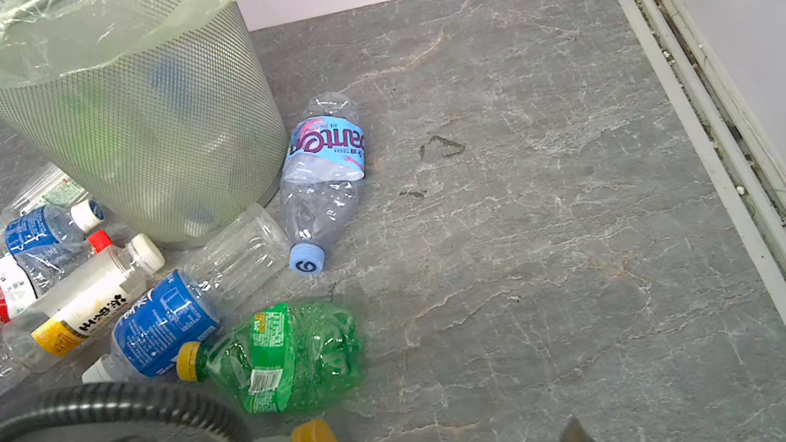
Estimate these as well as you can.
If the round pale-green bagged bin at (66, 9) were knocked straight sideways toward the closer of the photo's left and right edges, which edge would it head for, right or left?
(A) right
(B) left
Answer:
(B) left
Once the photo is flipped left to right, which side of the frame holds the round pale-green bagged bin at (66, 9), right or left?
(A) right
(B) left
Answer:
(A) right
